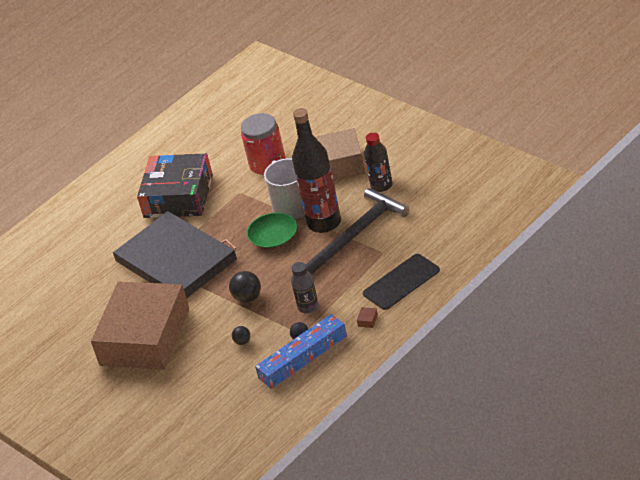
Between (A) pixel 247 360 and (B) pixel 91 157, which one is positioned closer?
(A) pixel 247 360

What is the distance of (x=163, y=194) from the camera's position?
13.119 ft

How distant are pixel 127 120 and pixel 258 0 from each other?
2.337 feet

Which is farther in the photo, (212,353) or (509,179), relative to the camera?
(509,179)

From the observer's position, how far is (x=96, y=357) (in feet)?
12.162

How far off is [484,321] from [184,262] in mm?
747

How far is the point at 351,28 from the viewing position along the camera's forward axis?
6.020m

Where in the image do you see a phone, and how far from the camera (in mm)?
(401, 281), 3747 mm

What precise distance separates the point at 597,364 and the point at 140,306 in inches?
38.37

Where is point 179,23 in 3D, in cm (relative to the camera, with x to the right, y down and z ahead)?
(-48.0, -74.0, 621.3)

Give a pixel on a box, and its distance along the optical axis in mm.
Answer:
(175, 254), 3899 mm

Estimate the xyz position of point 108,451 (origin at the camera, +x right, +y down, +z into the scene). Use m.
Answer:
(-0.412, 0.412, 3.541)

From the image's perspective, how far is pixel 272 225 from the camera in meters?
3.951

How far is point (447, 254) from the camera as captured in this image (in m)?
3.797

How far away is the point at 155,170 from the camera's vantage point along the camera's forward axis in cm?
406.7

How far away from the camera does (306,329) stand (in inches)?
144.00

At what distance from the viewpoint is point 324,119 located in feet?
13.806

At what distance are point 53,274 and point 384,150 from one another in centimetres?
77.0

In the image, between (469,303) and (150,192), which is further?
(150,192)
